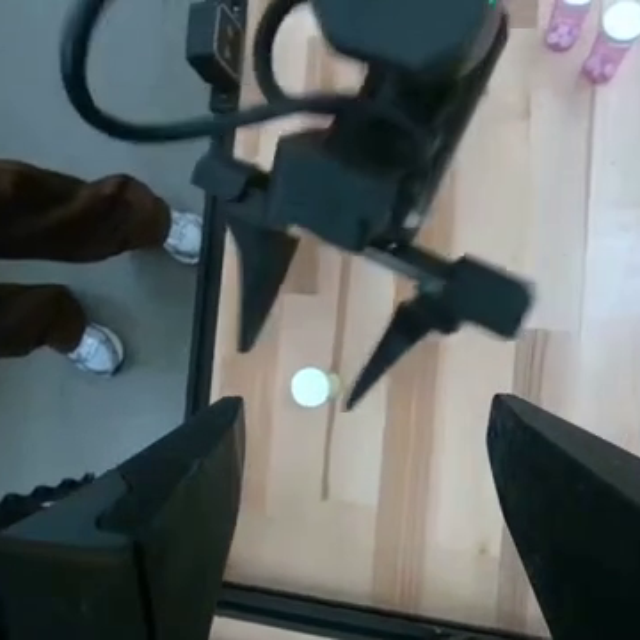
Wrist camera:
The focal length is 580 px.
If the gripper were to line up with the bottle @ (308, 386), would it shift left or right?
To line up with the bottle @ (308, 386), the gripper must shift left.
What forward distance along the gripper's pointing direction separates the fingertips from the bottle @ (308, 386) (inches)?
Looking down the gripper's axis, the fingertips are behind the bottle @ (308, 386) by 9.8 in.
